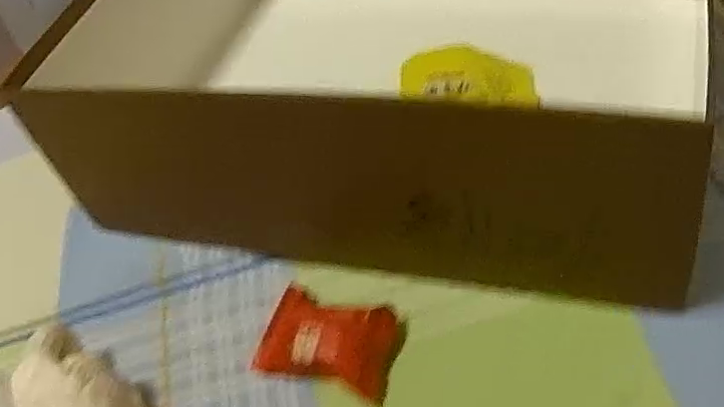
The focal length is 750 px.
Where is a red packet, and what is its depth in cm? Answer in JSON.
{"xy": [349, 343], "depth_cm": 32.6}
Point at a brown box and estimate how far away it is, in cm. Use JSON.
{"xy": [167, 105], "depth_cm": 31.3}
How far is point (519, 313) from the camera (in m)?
0.334
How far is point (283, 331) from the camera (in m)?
0.345
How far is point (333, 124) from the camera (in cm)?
28.6
